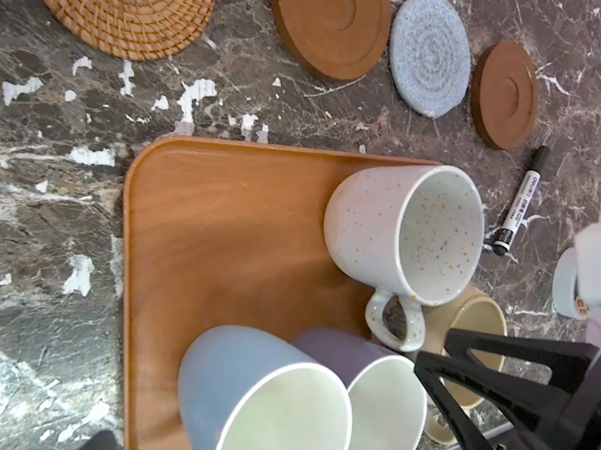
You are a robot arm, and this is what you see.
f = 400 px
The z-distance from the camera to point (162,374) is 274 mm.
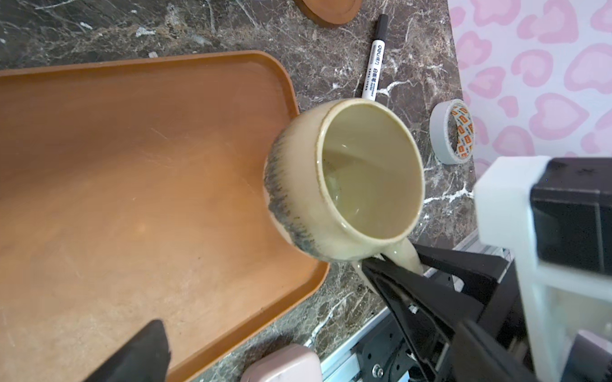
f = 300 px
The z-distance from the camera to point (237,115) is 265 mm.
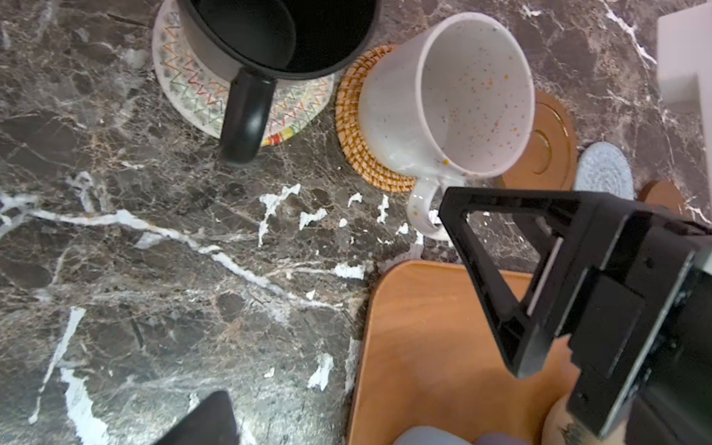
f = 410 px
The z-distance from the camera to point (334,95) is 295 mm.
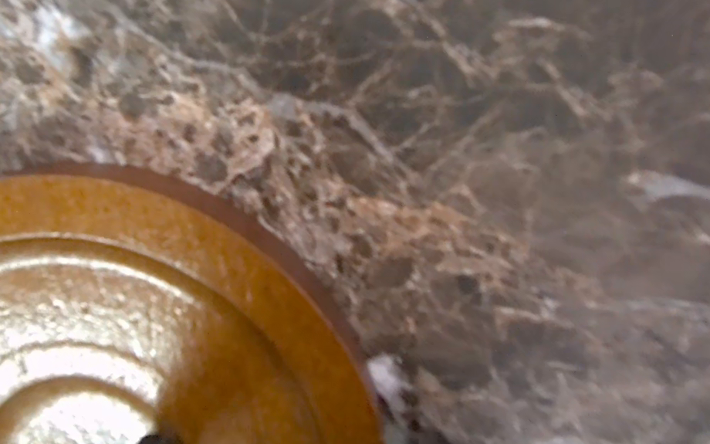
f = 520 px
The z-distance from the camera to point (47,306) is 82 mm.
